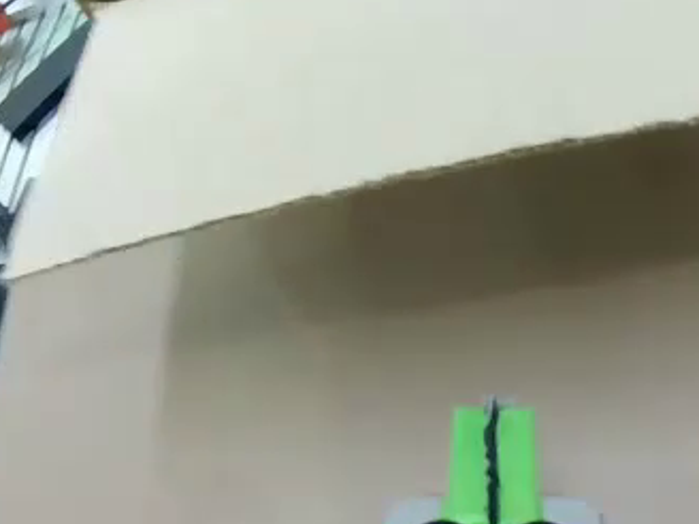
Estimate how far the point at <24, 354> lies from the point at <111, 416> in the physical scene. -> 68 millimetres
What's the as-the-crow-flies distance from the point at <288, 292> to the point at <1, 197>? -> 448 millimetres
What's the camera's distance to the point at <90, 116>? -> 241 millimetres
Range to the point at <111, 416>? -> 306 millimetres
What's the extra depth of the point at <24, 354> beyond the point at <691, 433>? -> 112 millimetres
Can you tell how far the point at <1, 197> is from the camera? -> 641 millimetres
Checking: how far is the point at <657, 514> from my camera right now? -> 219 millimetres
